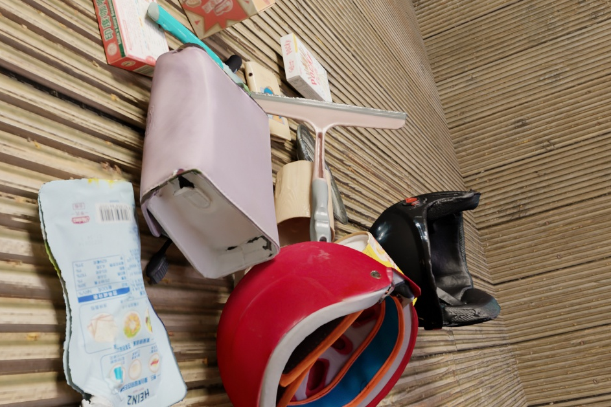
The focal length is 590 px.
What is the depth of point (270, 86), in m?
0.880
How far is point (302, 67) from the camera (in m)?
1.036
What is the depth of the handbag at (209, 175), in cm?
58.3
